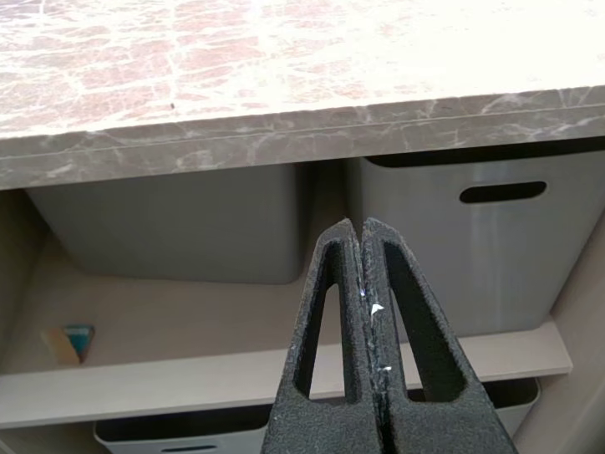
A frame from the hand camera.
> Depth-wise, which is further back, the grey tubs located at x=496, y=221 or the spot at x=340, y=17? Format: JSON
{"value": "grey tubs located at x=496, y=221"}
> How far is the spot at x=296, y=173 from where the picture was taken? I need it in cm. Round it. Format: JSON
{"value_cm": 61}
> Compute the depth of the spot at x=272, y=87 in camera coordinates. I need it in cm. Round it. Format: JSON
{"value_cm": 31}
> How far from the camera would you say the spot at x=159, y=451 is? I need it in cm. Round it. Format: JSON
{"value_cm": 73}
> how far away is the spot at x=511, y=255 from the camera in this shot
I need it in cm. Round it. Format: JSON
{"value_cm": 54}
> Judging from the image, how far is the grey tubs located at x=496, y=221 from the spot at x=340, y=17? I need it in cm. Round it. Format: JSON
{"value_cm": 24}
